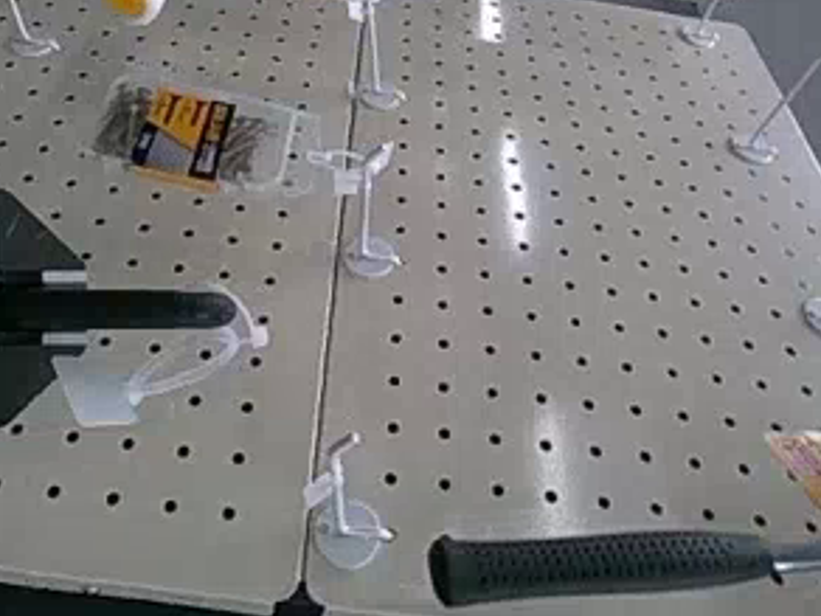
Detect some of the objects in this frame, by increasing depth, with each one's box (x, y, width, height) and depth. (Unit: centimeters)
- white metal pegboard hook: [304, 433, 92, 138]; 30.1 cm
- clear plastic box of nails: [90, 68, 231, 129]; 31.9 cm
- white metal pegboard hook: [306, 143, 96, 135]; 40.4 cm

